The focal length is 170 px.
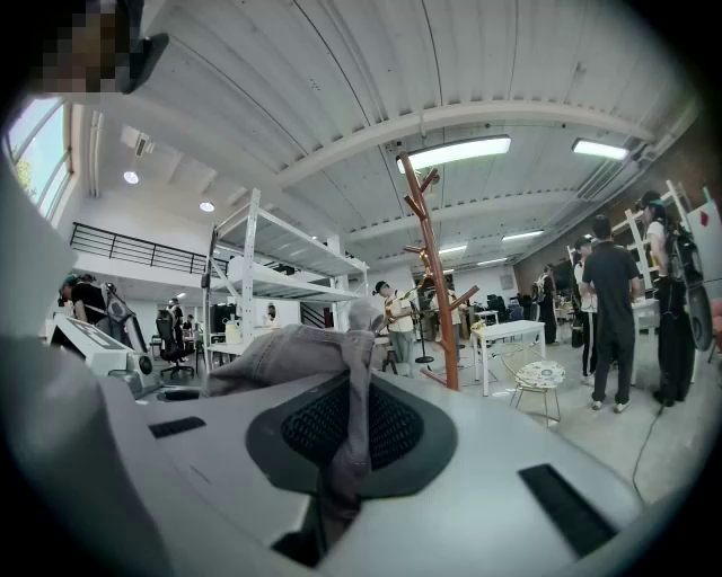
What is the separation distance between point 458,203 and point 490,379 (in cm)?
296.0

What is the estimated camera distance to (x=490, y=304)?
454.4 centimetres

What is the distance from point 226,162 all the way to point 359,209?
2.06 meters

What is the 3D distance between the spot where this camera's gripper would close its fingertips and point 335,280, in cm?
285.6

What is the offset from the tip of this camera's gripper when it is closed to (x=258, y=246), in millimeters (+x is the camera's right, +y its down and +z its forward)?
(-953, -425, 1331)

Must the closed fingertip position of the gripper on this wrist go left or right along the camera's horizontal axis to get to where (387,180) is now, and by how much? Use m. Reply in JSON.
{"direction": "right", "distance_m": 0.369}

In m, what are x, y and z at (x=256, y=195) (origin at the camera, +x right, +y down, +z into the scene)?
(-0.689, -0.595, 0.942)

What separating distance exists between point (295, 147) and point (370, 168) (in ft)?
3.08

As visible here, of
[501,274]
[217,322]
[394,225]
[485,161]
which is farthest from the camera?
[501,274]

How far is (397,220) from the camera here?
3215 millimetres

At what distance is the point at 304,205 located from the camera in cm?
233.5

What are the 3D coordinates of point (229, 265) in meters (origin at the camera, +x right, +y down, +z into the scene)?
(-5.688, -0.887, 6.272)

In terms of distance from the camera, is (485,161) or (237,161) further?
(485,161)

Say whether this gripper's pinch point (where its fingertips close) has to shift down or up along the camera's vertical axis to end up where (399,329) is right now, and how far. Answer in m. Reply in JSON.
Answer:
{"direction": "down", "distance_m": 0.574}

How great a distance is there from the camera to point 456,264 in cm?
484.4

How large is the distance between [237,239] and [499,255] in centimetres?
621.4

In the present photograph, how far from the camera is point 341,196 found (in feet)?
7.94

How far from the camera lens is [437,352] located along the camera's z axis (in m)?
3.89

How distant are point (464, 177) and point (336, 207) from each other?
2058 mm

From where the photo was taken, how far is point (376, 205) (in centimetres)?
273.6

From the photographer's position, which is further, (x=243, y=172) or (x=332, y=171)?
(x=332, y=171)

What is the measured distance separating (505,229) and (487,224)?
2.762 ft

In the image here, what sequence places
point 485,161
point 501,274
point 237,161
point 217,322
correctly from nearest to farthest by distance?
point 237,161 → point 485,161 → point 217,322 → point 501,274

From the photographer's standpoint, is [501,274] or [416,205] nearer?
[416,205]

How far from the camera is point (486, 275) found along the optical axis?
4.73 metres

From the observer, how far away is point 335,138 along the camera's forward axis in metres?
1.44

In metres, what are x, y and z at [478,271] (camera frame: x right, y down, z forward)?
(3.728, -0.475, 4.805)
